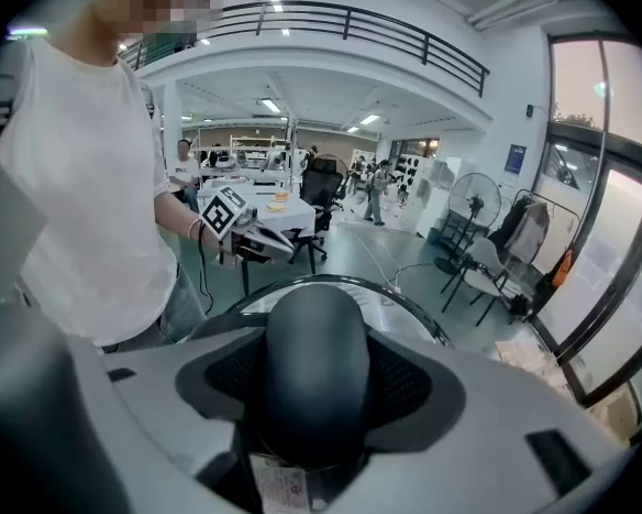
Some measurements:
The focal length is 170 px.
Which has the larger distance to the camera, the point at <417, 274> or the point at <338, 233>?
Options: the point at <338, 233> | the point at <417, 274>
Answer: the point at <338, 233>
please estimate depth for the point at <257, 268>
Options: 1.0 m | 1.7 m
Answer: 1.7 m
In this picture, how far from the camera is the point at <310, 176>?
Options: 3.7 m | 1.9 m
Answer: 1.9 m
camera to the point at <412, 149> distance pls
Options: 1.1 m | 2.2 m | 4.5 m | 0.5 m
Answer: 4.5 m
